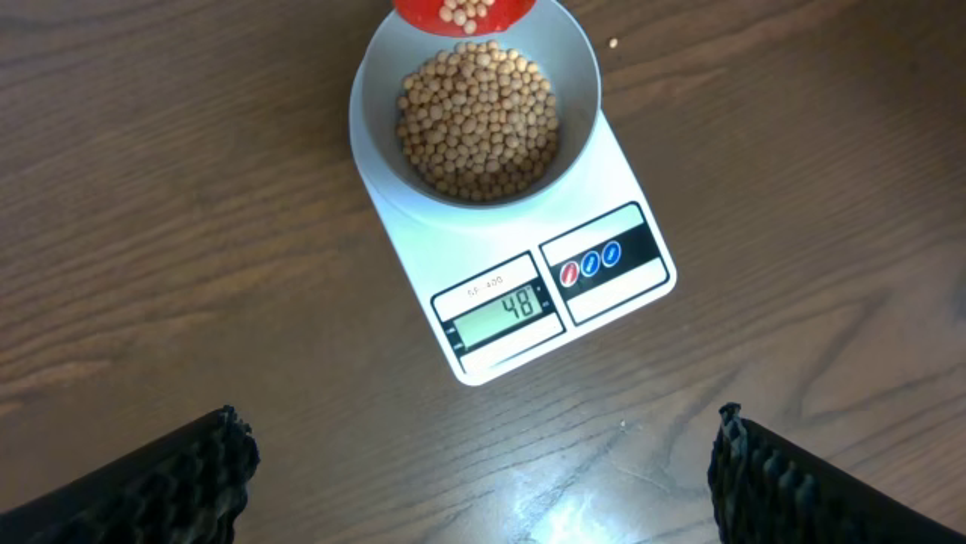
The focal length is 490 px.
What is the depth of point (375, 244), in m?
0.32
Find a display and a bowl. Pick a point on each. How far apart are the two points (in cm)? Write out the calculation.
Display: at (510, 310), depth ≈ 29.9 cm
Bowl: at (548, 37), depth ≈ 26.3 cm
Gap across the image ≈ 15.1 cm
Depth gap = 29.9 - 26.3 = 3.6 cm
Distance = √(gap across the image² + depth gap²) = √(15.1² + 3.6²) = 15.5 cm
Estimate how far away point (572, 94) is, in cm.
26.7
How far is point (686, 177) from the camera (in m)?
0.33
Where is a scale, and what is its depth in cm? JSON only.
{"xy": [532, 266], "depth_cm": 29.9}
